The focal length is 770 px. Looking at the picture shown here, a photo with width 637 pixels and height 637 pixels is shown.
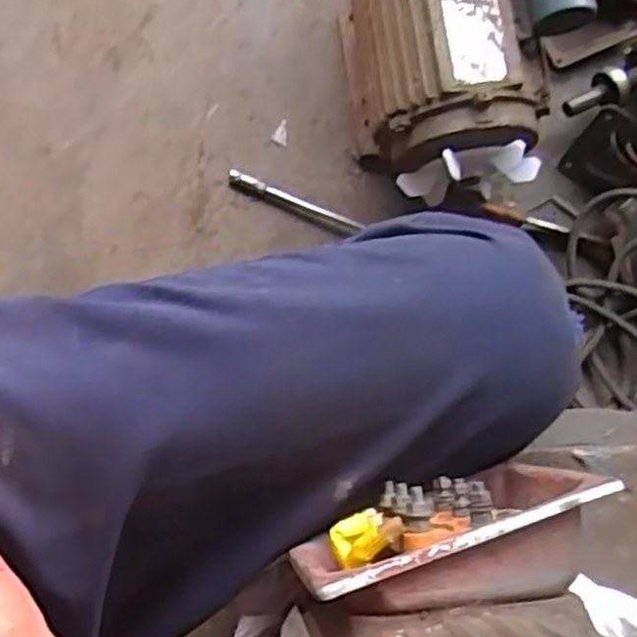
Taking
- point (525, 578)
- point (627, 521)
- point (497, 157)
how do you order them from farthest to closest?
point (497, 157) → point (627, 521) → point (525, 578)

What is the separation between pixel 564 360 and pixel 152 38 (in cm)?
63.9

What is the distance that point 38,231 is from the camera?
0.789m

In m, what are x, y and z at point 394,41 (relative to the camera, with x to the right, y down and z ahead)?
(0.070, -0.258, 0.713)

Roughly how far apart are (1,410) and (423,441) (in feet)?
0.611

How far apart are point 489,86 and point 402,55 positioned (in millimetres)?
92

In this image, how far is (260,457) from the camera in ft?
1.113

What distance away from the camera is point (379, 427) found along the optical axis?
340mm

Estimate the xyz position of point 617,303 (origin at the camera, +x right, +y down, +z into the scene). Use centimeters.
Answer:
(30.7, -1.6, 80.2)

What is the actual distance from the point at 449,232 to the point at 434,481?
0.121 m

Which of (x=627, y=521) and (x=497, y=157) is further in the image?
(x=497, y=157)

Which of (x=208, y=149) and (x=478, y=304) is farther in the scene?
(x=208, y=149)

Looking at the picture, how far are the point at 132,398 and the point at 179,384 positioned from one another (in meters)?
0.022

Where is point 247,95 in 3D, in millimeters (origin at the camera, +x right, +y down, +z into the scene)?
(-77, -241, 821)

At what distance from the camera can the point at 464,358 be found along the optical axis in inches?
13.32

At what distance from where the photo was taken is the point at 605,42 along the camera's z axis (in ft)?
2.785

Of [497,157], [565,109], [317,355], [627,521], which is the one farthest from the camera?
[565,109]

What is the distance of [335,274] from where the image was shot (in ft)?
1.176

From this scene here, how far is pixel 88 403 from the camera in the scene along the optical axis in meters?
0.335

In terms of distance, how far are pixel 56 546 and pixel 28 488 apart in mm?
29

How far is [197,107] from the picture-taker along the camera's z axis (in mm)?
825

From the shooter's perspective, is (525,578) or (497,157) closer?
(525,578)

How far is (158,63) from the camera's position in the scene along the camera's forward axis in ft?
2.727
